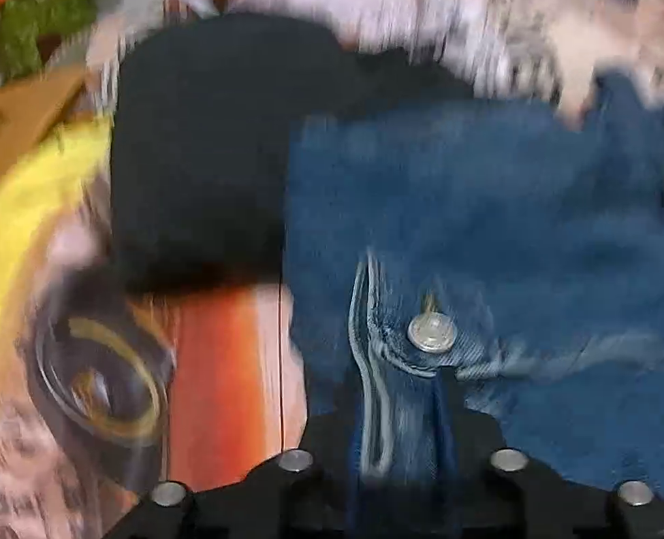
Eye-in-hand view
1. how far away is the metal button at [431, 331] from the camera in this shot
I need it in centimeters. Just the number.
13.6
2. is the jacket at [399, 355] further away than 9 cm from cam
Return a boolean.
true
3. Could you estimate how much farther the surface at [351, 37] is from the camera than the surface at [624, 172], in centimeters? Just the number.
20.0
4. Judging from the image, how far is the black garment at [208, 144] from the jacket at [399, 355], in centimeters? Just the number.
16.1
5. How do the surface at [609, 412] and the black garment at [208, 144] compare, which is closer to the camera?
surface at [609, 412]
